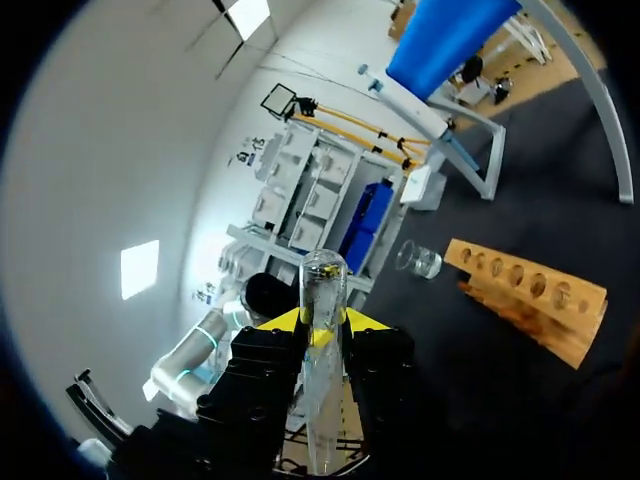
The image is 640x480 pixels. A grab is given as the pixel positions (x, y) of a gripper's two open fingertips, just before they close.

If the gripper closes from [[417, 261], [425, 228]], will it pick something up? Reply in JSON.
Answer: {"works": false, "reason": "finger_hits_object"}

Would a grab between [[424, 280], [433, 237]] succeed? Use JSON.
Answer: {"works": false, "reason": "misses"}

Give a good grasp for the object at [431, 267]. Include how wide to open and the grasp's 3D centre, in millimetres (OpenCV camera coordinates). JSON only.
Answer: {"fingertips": [[407, 278], [422, 241]], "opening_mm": 85, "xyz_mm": [192, 56, 414]}

